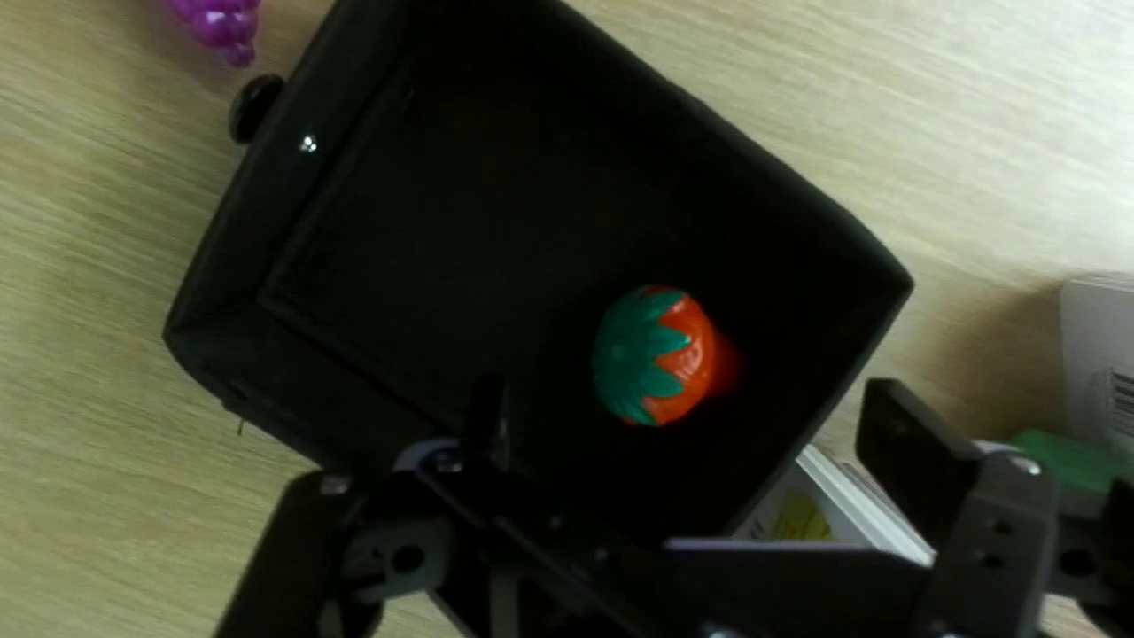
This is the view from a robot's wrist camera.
Determine the physical width of the strawberry plush at (656, 359). Round it. Say it as you would aloud.
two inches
Camera distance of the strawberry plush at (656, 359)? Round it. Say it as you would aloud.
eight inches
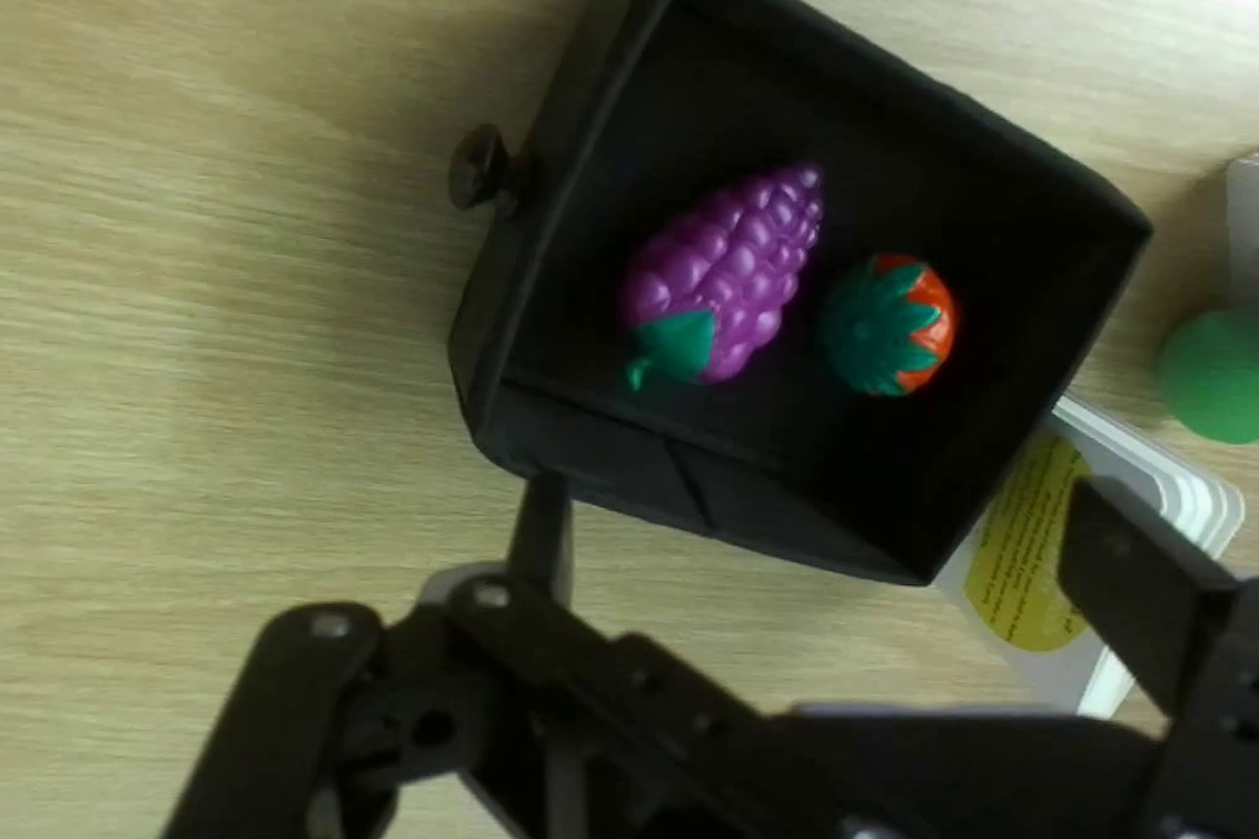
Determine the physical width of the black tray at (607, 456). Round it. Say it as you would aloud.
seven inches
Camera distance of the black tray at (607, 456)? Round it. Say it as you would aloud.
eleven inches
